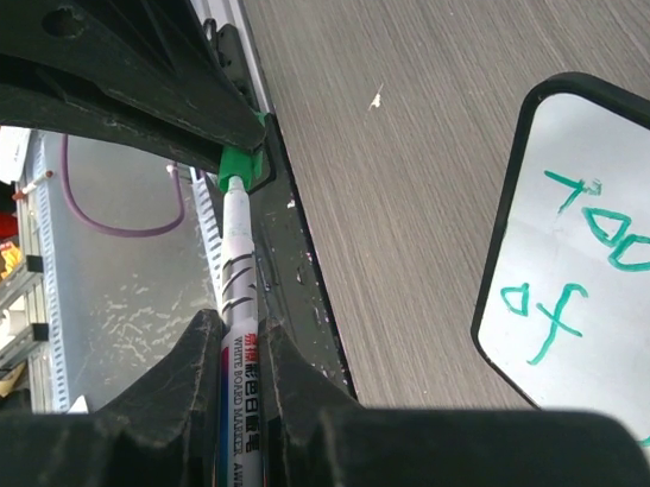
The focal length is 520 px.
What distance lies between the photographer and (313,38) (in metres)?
0.50

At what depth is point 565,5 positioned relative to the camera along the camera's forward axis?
1.202 feet

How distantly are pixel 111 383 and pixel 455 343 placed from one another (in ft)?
1.48

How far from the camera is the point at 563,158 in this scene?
20.0 centimetres

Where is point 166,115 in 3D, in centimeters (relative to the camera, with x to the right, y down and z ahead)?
(-4.7, -3.8, 15.0)

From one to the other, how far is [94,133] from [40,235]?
75.8 centimetres

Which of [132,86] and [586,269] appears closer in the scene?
[132,86]

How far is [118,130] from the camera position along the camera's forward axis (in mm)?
149

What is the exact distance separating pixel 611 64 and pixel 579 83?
201 mm

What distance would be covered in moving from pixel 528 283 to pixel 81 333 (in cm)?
61.4

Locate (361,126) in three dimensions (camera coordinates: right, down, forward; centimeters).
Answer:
(2.9, -9.9, 44.9)

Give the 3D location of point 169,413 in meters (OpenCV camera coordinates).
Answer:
(-0.024, 0.026, 0.075)

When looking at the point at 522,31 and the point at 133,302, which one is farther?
the point at 133,302

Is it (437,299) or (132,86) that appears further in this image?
(437,299)

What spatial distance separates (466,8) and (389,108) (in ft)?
0.29

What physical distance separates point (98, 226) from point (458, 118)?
0.50 metres

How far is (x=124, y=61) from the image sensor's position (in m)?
0.13

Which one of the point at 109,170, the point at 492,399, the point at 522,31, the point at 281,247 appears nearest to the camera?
the point at 492,399

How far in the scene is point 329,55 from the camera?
482 mm

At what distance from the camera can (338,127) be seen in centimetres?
46.4

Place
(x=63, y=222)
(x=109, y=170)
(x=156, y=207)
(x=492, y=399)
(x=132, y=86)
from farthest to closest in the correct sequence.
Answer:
(x=63, y=222) > (x=109, y=170) > (x=156, y=207) > (x=492, y=399) > (x=132, y=86)

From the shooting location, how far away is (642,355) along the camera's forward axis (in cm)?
22.3

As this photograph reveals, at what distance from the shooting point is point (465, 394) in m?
0.37
